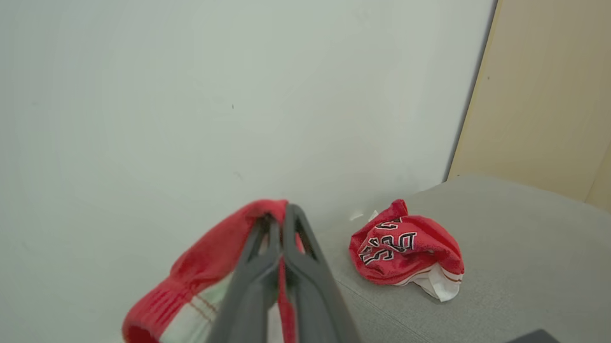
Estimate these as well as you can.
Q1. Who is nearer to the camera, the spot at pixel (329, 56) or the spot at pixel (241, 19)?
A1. the spot at pixel (241, 19)

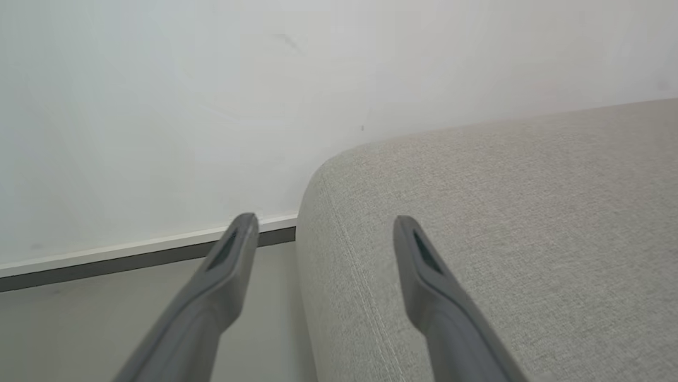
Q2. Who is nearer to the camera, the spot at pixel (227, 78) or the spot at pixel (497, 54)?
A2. the spot at pixel (227, 78)

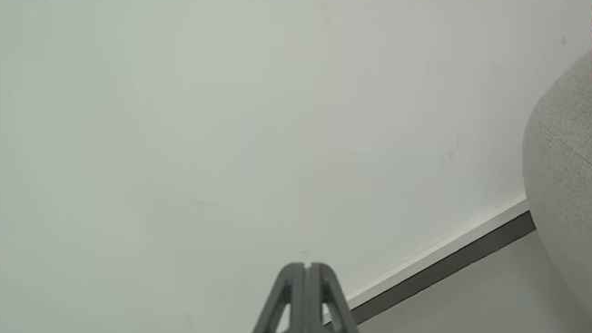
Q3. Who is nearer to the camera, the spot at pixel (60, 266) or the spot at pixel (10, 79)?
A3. the spot at pixel (10, 79)

